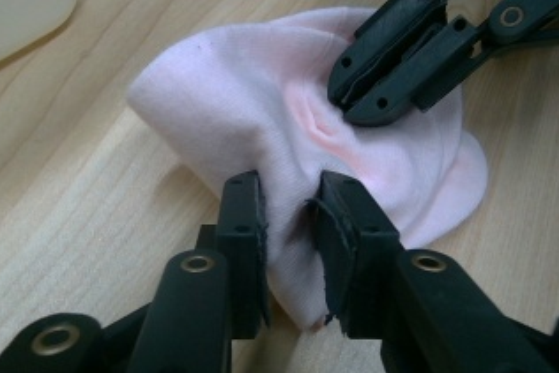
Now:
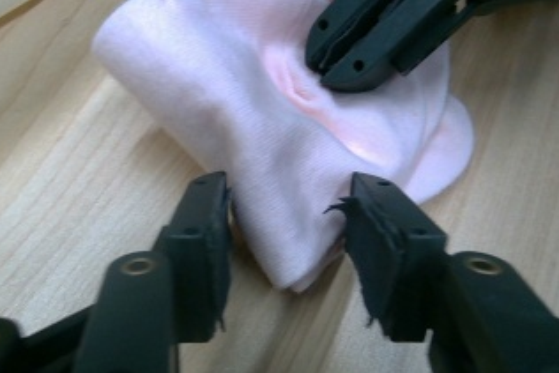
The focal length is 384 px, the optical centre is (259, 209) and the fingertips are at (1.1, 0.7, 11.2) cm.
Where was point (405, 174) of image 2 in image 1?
[425, 207]
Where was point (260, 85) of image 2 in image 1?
[285, 119]
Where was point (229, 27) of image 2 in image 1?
[255, 68]
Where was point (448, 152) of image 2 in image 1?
[464, 186]
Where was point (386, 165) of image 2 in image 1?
[407, 198]
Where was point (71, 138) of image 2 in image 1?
[92, 170]
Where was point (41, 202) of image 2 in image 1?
[62, 235]
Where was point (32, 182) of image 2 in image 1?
[53, 215]
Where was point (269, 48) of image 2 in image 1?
[290, 85]
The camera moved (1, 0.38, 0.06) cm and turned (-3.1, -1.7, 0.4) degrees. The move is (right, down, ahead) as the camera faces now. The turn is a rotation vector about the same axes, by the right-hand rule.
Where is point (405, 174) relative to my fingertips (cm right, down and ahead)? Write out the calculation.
Same point in image 1: (425, 207)
Lens distortion: small
With the camera's turn undone = (425, 207) rotated by (3.1, 1.7, -0.4) degrees = (439, 185)
Parallax in x = 439 - 405 = 34 px
Pixels from centre = 439 - 259 = 180 px
Depth = (focal length * move right - pixels from centre * move ahead) / parallax = (384 * 1 - 180 * 0.06) / 34 = (384 - 10.8) / 34 = 373.2 / 34 = 11.0 cm
Right of the camera = (x - centre x) * depth / focal length = (405 - 259) * 11.0 / 384 = 4.2 cm
Down from the camera = (y - centre y) * depth / focal length = (174 - 209) * 11.0 / 384 = -1.0 cm
Offset = (right, down, depth) - fingertips = (4.2, -1.0, 11.0) - (1.1, 0.7, 11.2) = (3.1, -1.7, -0.2) cm
Is that point where the fingertips would close? maybe
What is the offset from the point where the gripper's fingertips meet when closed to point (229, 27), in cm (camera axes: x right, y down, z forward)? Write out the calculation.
Same point in image 1: (255, 68)
Lens distortion: small
With the camera's turn undone = (255, 68) rotated by (3.1, 1.7, -0.4) degrees = (265, 44)
Parallax in x = 265 - 229 = 36 px
Pixels from centre = 265 - 259 = 6 px
Depth = (focal length * move right - pixels from centre * move ahead) / parallax = (384 * 1 - 6 * 0.06) / 36 = (384 - 0.36) / 36 = 383.64 / 36 = 10.7 cm
Right of the camera = (x - centre x) * depth / focal length = (229 - 259) * 10.7 / 384 = -0.8 cm
Down from the camera = (y - centre y) * depth / focal length = (27 - 209) * 10.7 / 384 = -5.1 cm
Offset = (right, down, depth) - fingertips = (-0.8, -5.1, 10.7) - (1.1, 0.7, 11.2) = (-1.9, -5.8, -0.5) cm
Is that point where the fingertips would close? no
